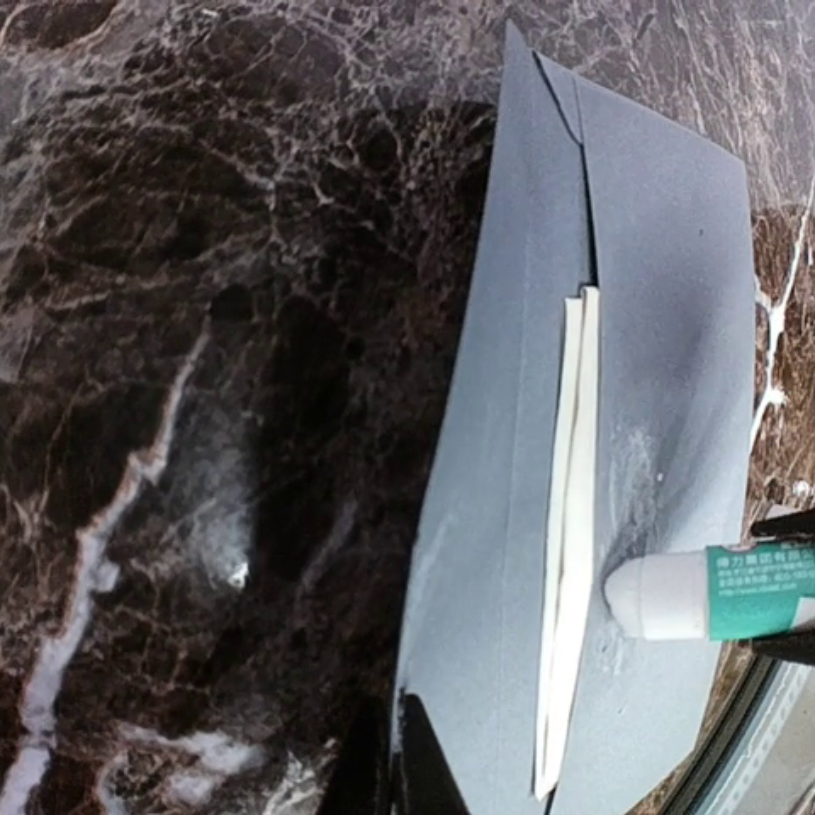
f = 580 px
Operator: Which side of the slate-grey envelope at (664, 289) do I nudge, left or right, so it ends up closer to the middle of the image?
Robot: Right
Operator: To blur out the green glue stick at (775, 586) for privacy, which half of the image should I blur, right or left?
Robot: Right
